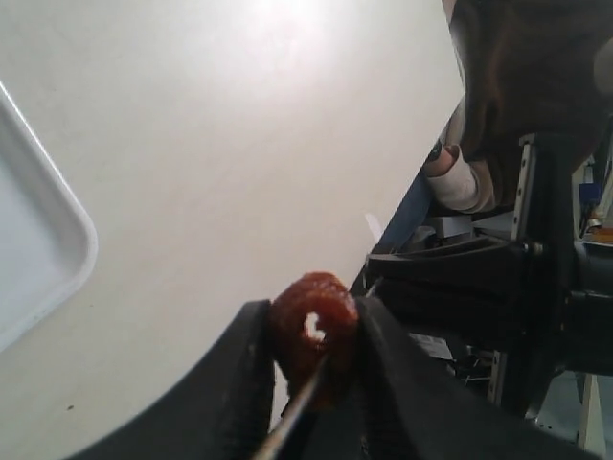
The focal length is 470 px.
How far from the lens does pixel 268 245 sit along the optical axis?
0.413m

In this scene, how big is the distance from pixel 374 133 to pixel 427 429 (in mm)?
519

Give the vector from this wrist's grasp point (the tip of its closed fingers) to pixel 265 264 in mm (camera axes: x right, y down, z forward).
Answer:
(-35, 17, 289)

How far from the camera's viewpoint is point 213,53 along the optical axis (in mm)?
366

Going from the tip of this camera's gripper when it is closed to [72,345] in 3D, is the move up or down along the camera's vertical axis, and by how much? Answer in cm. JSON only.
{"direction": "down", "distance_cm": 4.8}

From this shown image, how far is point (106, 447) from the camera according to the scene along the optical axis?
6.2 centimetres

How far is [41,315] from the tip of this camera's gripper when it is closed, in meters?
0.200

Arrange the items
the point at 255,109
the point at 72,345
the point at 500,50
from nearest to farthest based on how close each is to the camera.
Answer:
the point at 72,345 < the point at 255,109 < the point at 500,50

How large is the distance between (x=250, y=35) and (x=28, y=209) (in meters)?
0.228

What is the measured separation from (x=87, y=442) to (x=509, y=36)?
3.661 ft

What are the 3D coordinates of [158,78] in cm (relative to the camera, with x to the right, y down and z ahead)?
(-10.1, -9.0, 32.7)

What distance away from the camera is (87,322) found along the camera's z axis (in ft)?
0.932

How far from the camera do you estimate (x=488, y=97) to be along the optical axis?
109.7 cm

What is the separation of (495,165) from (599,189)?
919 millimetres

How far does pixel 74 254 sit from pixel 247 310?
204 millimetres

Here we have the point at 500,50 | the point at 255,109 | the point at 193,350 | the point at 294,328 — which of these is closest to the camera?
the point at 294,328

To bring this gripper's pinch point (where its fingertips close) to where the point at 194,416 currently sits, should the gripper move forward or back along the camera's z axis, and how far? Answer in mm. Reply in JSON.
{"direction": "back", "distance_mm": 50}

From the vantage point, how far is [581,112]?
1095 millimetres

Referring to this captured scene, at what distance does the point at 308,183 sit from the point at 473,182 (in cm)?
81.9

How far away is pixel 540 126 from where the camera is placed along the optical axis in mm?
1110

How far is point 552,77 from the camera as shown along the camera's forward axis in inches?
42.20

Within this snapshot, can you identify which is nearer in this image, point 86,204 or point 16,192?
point 16,192

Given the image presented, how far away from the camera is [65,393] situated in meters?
0.273

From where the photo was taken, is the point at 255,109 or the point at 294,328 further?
the point at 255,109

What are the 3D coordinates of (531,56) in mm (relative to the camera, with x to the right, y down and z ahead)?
(507, -341, 1067)

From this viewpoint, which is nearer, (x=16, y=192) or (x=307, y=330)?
(x=307, y=330)

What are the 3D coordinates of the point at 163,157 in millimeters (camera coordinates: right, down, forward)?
(-98, -35, 328)
